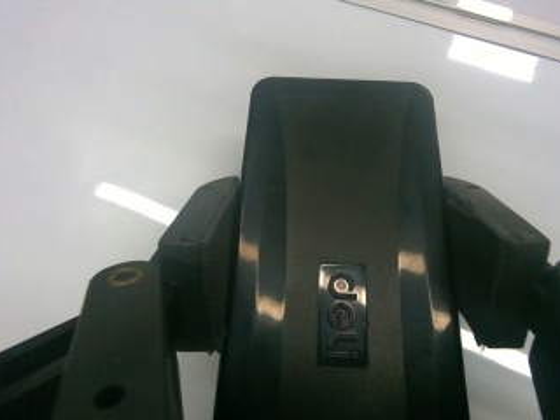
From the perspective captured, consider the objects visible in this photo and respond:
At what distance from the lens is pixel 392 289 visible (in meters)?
0.074

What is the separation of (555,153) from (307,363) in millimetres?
117

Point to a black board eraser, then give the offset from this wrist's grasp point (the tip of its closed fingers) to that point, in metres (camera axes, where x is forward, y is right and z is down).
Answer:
(342, 175), offset (-0.027, -0.004, -0.014)

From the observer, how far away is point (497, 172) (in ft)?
0.407

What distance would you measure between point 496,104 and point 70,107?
15.7cm

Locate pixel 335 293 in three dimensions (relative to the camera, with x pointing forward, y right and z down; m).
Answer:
(0.074, 0.011, 0.016)

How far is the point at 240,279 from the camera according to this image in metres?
0.079

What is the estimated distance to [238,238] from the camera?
84mm

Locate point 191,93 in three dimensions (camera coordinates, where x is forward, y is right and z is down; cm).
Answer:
(14.5, -3.3, -4.3)

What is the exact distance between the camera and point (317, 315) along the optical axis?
0.239 ft

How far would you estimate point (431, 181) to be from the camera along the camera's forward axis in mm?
83

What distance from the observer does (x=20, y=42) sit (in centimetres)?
16.1

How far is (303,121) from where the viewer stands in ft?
0.297

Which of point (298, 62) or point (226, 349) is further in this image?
point (298, 62)

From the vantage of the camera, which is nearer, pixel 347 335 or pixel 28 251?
pixel 347 335

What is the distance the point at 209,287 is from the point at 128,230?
6.5cm
